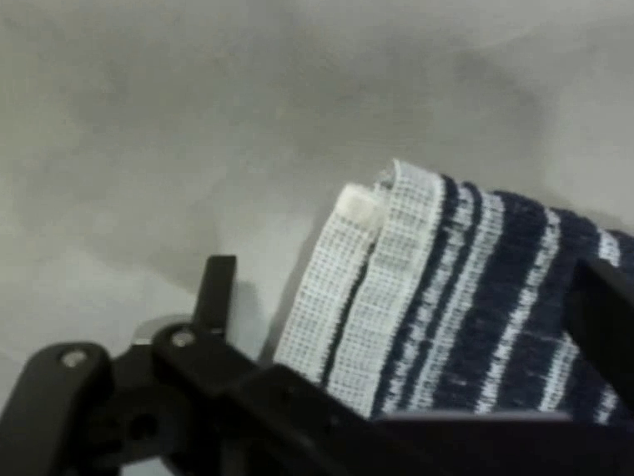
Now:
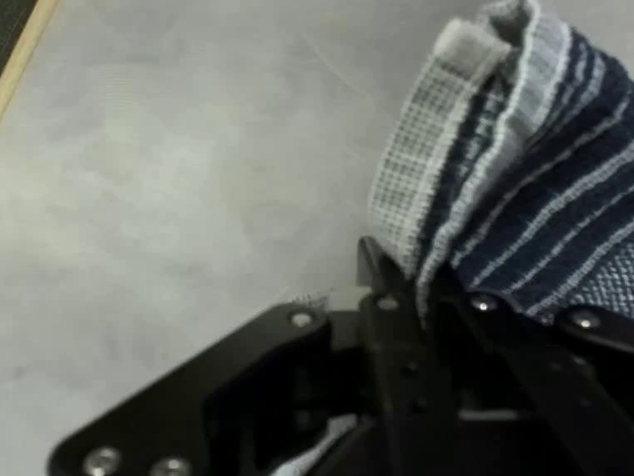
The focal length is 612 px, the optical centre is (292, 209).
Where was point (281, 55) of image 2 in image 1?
out of view
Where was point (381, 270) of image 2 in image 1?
on the gripper
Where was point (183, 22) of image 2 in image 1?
out of view
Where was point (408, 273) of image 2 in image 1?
on the gripper
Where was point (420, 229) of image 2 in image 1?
moved
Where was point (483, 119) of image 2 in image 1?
moved
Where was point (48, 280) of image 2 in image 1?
out of view
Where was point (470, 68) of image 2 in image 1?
moved
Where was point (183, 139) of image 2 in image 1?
out of view
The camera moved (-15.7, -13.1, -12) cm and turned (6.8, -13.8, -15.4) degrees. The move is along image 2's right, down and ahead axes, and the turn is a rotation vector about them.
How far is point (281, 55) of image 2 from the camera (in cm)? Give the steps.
Match in image 1: out of view, so can't triangulate
Depth by eye ≈ 28.0 cm
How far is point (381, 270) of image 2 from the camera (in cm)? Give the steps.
Match in image 1: it moves with the camera, so can't triangulate
Depth by eye ≈ 14.7 cm
